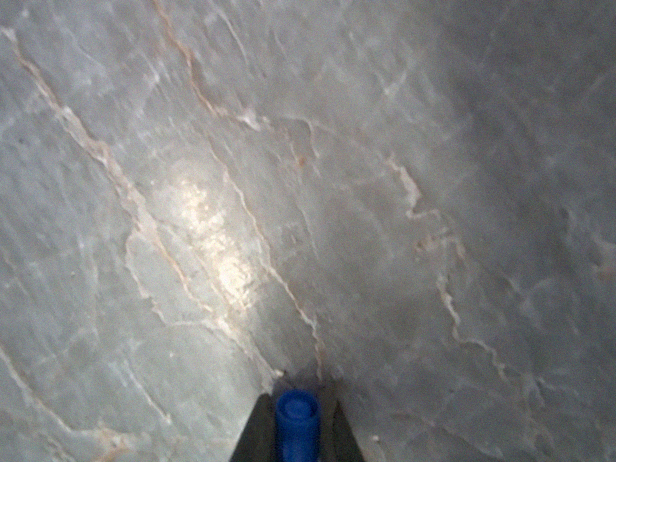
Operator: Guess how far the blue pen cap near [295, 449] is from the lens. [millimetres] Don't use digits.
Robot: Eighty-six millimetres
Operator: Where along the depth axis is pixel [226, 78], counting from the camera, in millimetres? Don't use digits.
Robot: Eighty millimetres
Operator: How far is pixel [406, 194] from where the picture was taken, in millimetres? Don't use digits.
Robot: Eighty-two millimetres
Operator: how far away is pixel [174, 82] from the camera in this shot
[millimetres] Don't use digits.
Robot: Eighty-two millimetres
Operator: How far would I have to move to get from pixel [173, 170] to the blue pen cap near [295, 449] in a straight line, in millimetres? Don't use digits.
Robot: Seventy-seven millimetres
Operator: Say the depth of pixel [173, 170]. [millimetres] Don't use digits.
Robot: Eighty-seven millimetres
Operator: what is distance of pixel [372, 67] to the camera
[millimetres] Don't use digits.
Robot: Seventy-seven millimetres
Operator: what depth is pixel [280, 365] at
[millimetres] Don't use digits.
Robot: Ninety-six millimetres
